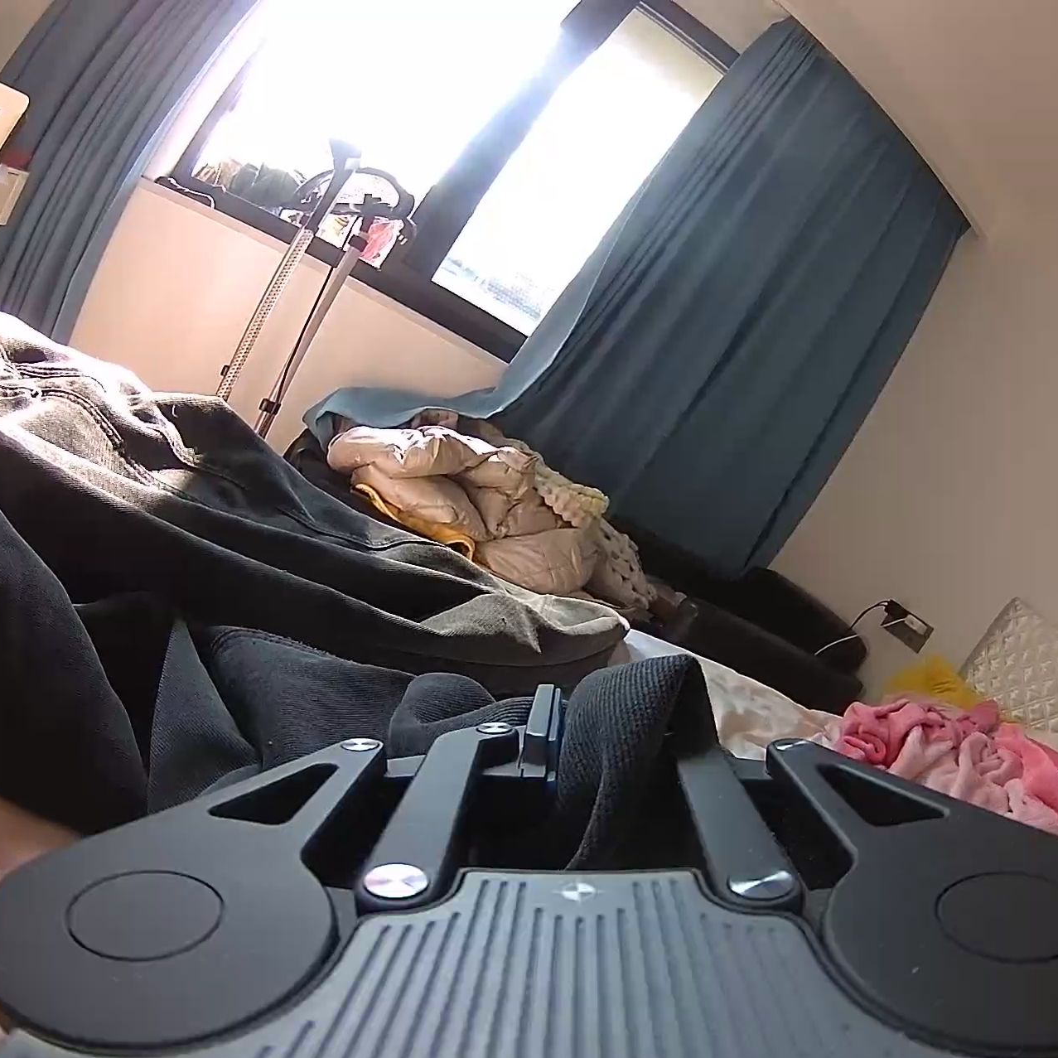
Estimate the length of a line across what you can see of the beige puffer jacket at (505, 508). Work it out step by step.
Real size: about 58.6 cm
Opposite edges: (354, 427), (596, 557)
Size in the image = sqrt((596 - 354)^2 + (557 - 427)^2) = 275 px
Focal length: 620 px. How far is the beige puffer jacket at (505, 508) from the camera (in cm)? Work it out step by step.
Depth = focal length * real size / size in the image = 620 * 58.6 / 275 = 132.1 cm
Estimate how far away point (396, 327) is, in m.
1.57
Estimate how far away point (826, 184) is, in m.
1.68
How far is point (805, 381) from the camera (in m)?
1.97
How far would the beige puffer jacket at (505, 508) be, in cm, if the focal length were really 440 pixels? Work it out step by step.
Depth = focal length * real size / size in the image = 440 * 58.6 / 275 = 93.8 cm
